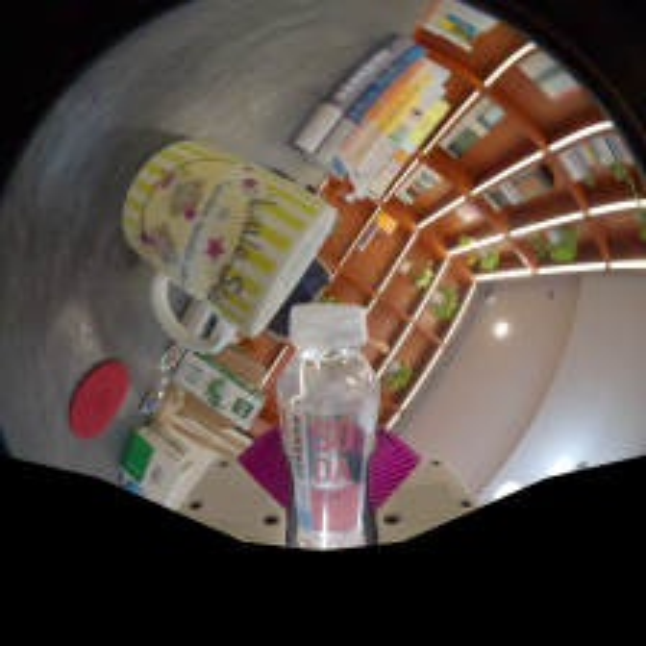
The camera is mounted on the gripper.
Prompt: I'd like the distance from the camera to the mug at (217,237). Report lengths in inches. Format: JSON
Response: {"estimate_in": 3.4}

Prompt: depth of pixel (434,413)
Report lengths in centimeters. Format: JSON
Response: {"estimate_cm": 209.6}

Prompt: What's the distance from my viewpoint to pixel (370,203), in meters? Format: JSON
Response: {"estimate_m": 2.316}

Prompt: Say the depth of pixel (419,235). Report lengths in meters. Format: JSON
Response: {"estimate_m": 2.266}

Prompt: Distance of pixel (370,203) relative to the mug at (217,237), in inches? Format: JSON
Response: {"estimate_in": 100.9}

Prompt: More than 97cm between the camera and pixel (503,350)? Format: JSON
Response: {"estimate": true}

